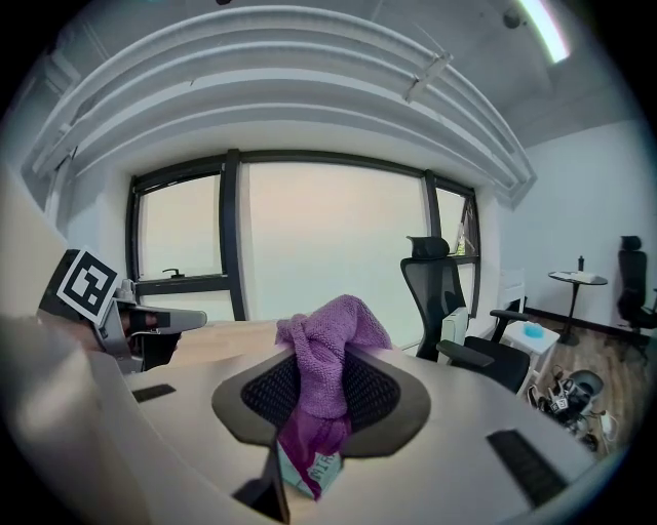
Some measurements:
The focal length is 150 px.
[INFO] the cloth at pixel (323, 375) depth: 2.4 in.
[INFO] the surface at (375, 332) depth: 3.1 in.
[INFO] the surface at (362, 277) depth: 46.2 in.
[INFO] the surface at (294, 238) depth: 41.0 in.
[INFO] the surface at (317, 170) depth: 41.6 in.
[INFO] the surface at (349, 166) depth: 43.9 in.
